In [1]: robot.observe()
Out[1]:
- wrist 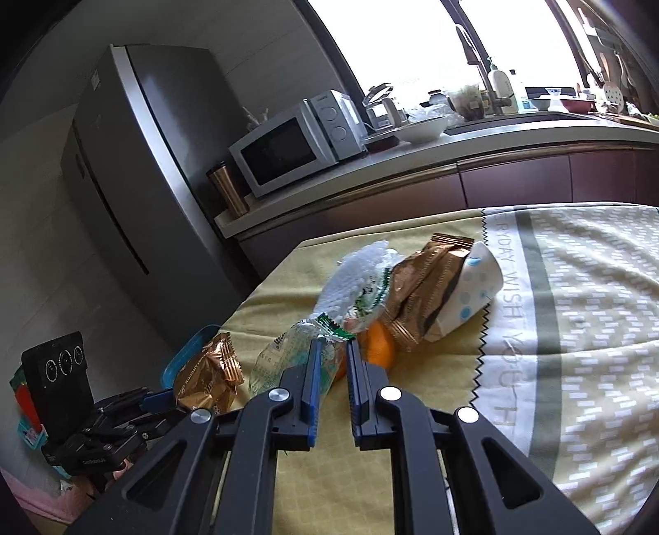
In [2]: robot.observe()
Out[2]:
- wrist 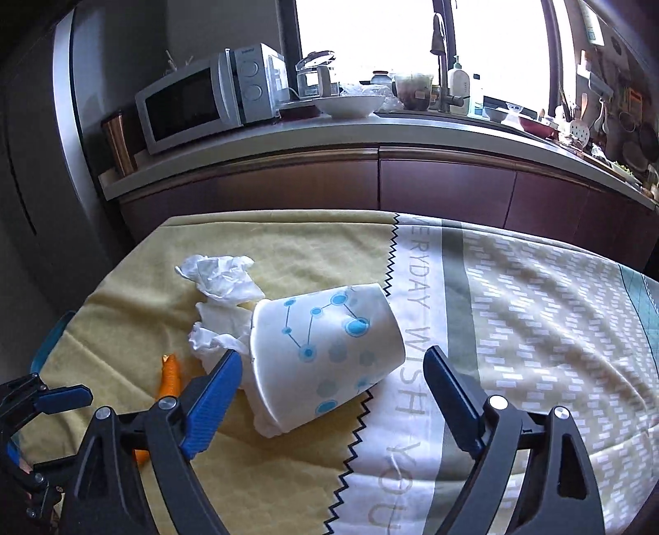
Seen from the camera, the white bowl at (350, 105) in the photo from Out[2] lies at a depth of 484 millimetres.
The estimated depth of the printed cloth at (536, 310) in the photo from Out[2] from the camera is 166 millimetres.
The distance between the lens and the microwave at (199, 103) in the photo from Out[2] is 497 millimetres.
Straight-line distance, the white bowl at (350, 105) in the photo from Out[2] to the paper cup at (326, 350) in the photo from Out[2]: 583 millimetres.
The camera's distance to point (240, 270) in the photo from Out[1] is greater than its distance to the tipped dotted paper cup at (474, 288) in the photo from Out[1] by 695 millimetres.
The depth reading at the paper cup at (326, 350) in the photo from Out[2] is 118 millimetres.
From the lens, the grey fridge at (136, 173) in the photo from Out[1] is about 626 millimetres away.
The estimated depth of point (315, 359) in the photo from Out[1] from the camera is 105 millimetres.
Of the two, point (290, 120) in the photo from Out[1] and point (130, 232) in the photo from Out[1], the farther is point (130, 232) in the photo from Out[1].
